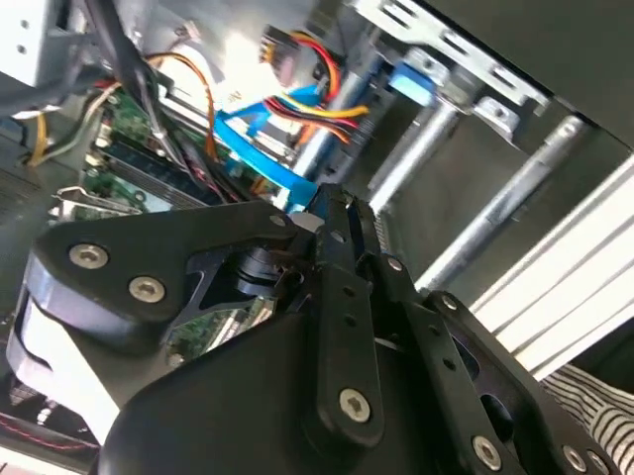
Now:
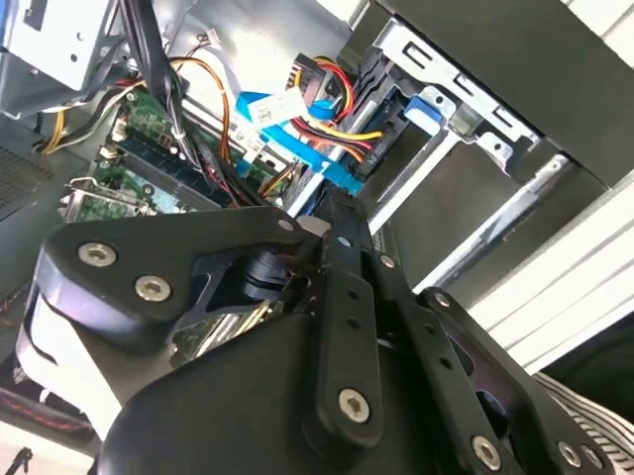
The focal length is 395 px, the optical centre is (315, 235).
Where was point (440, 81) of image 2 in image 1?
[427, 40]
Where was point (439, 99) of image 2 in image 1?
[428, 63]
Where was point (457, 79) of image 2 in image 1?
[446, 36]
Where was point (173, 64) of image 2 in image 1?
[151, 60]
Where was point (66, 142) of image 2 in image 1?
[51, 152]
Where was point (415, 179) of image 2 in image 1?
[410, 159]
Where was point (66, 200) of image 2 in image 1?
[56, 212]
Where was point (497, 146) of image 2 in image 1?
[499, 113]
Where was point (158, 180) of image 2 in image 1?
[148, 185]
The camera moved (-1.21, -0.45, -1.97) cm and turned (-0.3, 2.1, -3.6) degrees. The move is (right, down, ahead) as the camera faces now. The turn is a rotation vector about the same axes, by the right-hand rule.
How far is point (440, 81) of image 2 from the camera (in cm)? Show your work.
Match in image 1: (427, 40)
Lens distortion: small
Without the rotation = (427, 40) rotated by (0.3, -2.1, 3.6) degrees = (424, 46)
Disparity in y = 46 - 81 = -35 px
Pixels from centre = 46 - 235 = -189 px
Depth = (focal length * move down - pixels from centre * move ahead) / disparity = (395 * (-0.45) - (-189) * (-1.97)) / (-35) = (-177.75 - 372.33) / (-35) = -550.08 / (-35) = 15.7 cm
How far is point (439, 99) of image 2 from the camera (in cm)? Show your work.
Match in image 1: (428, 63)
Lens distortion: small
Without the rotation = (428, 63) rotated by (0.3, -2.1, 3.6) degrees = (423, 69)
Disparity in y = 69 - 99 = -30 px
Pixels from centre = 69 - 235 = -166 px
Depth = (focal length * move down - pixels from centre * move ahead) / disparity = (395 * (-0.45) - (-166) * (-1.97)) / (-30) = (-177.75 - 327.02) / (-30) = -504.77 / (-30) = 16.8 cm
